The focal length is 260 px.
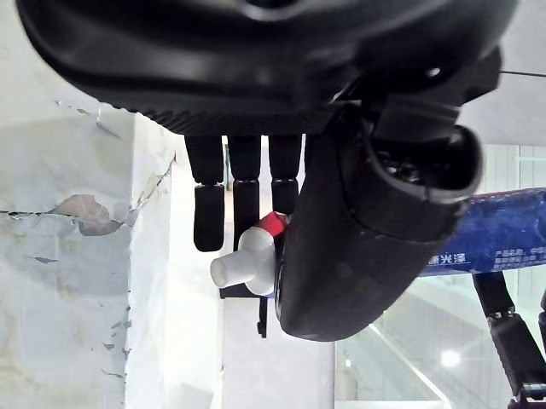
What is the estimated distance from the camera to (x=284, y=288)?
70 millimetres

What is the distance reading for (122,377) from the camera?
18.8 cm

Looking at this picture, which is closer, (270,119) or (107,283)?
(270,119)

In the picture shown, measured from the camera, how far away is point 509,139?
0.799 m

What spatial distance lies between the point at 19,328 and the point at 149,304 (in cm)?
8.8

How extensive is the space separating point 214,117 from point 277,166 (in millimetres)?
69

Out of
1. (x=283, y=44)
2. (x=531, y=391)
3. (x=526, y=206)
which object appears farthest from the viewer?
(x=531, y=391)

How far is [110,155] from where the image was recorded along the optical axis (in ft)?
0.630

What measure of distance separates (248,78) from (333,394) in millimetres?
812

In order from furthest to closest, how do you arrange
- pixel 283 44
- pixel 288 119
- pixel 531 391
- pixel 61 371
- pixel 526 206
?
pixel 61 371 → pixel 531 391 → pixel 526 206 → pixel 288 119 → pixel 283 44

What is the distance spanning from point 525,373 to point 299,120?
192mm

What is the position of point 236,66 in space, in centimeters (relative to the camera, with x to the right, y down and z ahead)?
(-0.8, -2.5, 4.3)

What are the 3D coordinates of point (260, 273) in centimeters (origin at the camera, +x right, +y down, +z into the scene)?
(-1.0, 2.5, 10.8)

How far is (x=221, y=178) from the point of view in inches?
5.19

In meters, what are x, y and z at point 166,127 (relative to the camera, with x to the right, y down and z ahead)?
(-0.035, -0.026, 0.077)

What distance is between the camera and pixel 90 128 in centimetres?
19.2

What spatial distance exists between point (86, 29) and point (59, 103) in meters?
0.213

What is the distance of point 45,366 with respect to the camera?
0.611ft

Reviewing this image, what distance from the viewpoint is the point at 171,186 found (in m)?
0.250

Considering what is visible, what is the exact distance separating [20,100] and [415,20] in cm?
27.3

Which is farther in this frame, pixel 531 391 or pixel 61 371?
pixel 61 371

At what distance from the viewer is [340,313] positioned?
0.060 meters

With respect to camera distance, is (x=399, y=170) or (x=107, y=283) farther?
(x=107, y=283)
